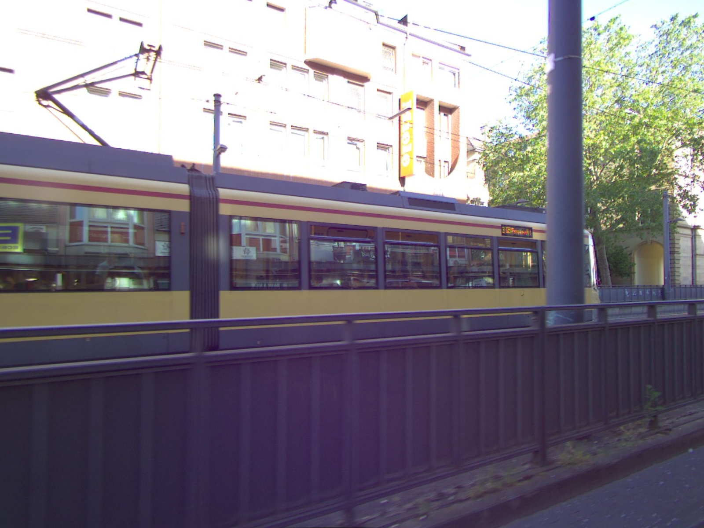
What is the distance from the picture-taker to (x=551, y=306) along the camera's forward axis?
3.24 m

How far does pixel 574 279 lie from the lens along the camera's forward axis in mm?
3263

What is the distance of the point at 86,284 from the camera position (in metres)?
6.35

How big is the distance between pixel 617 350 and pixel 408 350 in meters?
5.68

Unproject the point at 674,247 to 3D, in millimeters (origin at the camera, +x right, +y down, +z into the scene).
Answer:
(28980, -1443, 40293)

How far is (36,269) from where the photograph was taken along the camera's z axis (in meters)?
5.97

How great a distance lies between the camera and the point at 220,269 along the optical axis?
7.33 m

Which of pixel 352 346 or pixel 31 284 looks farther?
pixel 352 346

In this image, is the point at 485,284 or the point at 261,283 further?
the point at 485,284

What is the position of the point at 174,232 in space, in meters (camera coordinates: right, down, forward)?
(-2.92, -0.50, 6.98)

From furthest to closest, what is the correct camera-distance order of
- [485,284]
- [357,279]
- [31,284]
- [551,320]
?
[485,284]
[357,279]
[31,284]
[551,320]

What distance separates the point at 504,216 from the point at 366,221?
4.59 meters

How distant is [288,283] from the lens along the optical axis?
327 inches

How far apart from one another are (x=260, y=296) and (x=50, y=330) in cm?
318

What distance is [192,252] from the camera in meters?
7.18

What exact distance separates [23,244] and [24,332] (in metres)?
1.16

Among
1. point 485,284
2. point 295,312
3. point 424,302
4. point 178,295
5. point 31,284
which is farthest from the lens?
point 485,284

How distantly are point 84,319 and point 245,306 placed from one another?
2447 mm

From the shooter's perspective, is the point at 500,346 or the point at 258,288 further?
the point at 500,346

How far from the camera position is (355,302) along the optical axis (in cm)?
879

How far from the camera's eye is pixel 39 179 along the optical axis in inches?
237

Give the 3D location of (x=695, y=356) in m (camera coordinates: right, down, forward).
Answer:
(3.11, 0.80, 4.06)

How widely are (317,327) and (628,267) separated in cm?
4361
